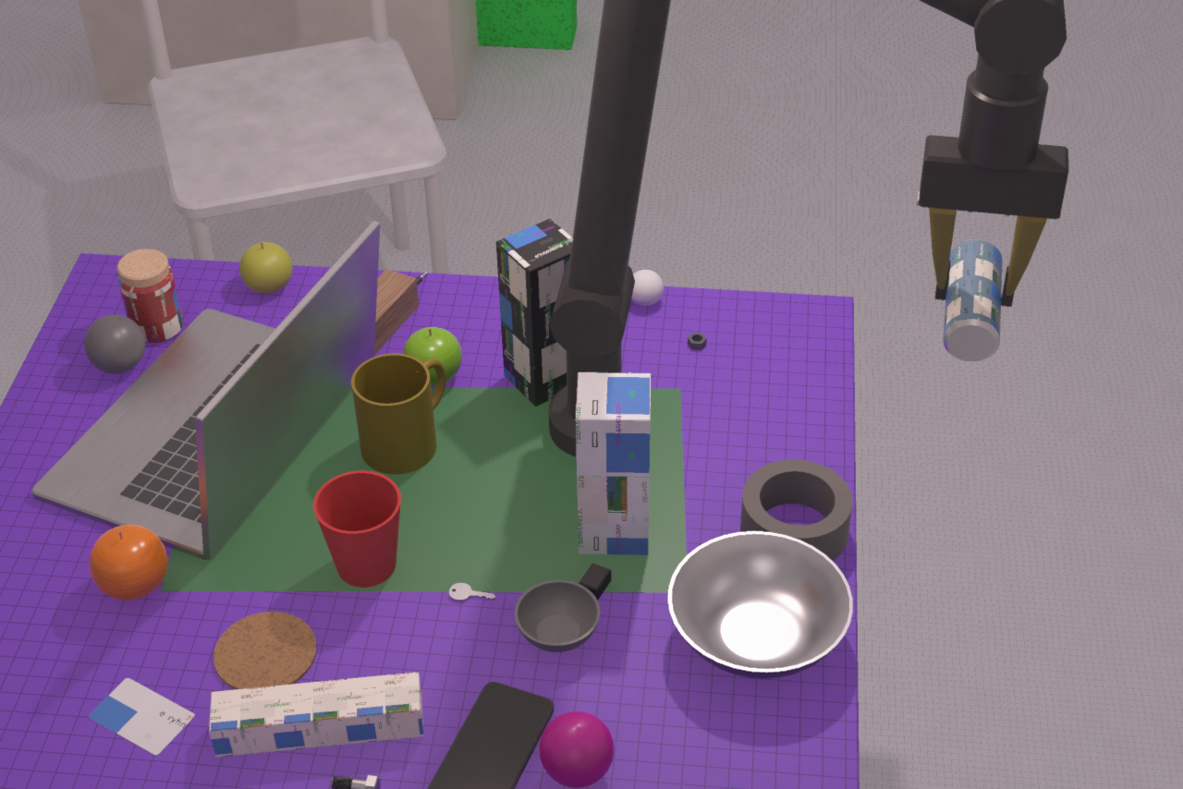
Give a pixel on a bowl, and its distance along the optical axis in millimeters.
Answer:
[557,615], 1689 millimeters

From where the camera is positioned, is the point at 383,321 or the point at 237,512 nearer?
the point at 237,512

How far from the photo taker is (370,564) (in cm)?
169.5

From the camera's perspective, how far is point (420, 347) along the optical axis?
6.254 feet

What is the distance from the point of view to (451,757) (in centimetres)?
156.2

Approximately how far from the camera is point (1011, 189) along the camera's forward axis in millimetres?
1574

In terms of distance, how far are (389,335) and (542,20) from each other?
1.992 metres

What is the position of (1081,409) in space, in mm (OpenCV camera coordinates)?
(849, 26, 2993)

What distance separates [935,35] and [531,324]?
236.1cm

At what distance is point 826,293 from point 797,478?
1.503m

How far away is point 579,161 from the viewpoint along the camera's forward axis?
11.692ft

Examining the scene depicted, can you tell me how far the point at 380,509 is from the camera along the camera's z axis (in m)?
1.733

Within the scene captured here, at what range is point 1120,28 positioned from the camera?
392.7 centimetres

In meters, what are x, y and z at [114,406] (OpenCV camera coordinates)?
(-0.527, 0.014, 1.907)

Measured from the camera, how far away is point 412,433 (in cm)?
180.9

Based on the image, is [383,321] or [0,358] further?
[0,358]

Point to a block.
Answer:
(596, 579)

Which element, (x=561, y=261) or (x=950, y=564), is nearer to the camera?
(x=561, y=261)

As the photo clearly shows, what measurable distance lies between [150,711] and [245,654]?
0.103m
